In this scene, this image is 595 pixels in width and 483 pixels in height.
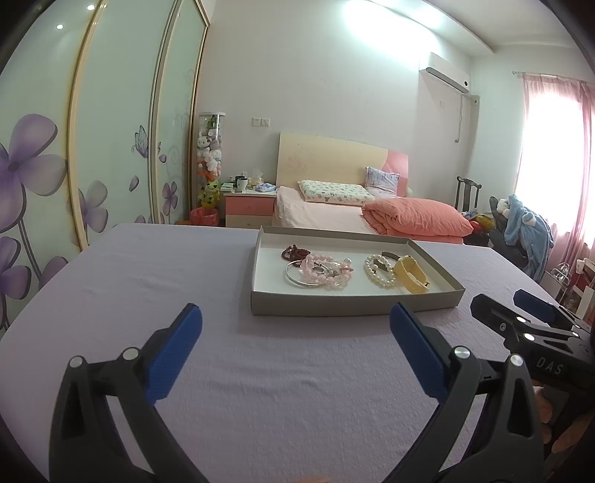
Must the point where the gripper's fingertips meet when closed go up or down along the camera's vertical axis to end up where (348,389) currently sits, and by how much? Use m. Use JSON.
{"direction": "down", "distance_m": 0.104}

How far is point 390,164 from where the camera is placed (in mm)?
2325

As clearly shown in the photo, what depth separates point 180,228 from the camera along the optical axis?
1.525 feet

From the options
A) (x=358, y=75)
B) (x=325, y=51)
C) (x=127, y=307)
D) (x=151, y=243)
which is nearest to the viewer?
(x=127, y=307)

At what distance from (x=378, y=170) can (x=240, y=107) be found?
5.099 ft

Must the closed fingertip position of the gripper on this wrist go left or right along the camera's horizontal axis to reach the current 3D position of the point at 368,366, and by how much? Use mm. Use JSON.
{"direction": "right", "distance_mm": 75}

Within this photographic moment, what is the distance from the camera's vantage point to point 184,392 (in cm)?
15.2

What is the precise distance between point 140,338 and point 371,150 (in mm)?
2528

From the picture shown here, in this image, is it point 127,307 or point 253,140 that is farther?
point 253,140

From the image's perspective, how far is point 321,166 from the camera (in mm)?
2228

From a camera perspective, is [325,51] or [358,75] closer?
[325,51]

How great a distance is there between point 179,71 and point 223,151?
962 mm

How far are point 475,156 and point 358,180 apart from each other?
1.913m

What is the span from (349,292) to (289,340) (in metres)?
0.129

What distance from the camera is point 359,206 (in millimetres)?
1982

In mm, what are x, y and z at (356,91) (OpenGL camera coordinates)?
(643, 1619, -1992)

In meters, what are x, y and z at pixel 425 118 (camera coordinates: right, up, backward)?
(1.599, 1.542, -2.194)

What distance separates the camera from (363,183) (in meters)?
2.357

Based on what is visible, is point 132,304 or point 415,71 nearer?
point 132,304

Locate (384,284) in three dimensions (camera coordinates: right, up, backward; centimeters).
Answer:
(14.2, -6.8, -34.6)

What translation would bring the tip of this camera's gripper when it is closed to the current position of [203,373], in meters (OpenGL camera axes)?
(-0.087, -0.088, -0.047)

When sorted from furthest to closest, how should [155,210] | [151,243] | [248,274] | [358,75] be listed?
1. [358,75]
2. [155,210]
3. [151,243]
4. [248,274]

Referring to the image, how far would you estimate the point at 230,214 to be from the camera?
200.5cm

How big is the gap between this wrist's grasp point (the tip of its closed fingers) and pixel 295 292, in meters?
0.185

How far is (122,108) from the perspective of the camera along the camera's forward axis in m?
0.752

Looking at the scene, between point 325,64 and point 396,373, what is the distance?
2.580m

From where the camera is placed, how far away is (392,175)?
2.286m
